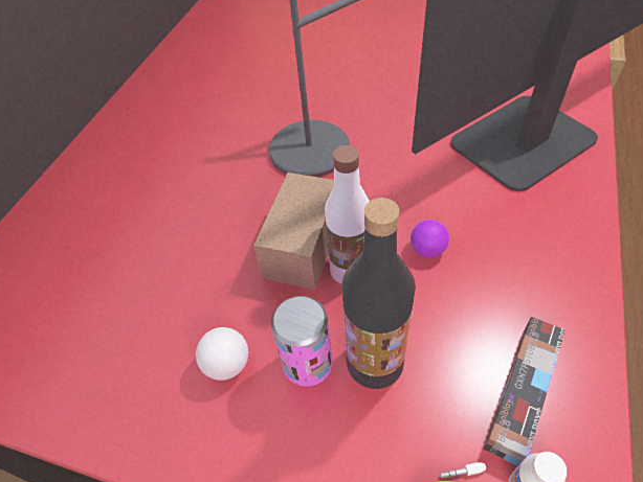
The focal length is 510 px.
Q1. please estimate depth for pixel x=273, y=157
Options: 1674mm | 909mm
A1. 909mm

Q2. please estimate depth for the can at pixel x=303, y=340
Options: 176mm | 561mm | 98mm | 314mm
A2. 561mm

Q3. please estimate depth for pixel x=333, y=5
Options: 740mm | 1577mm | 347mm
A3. 740mm

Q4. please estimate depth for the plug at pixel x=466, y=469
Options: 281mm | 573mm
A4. 573mm

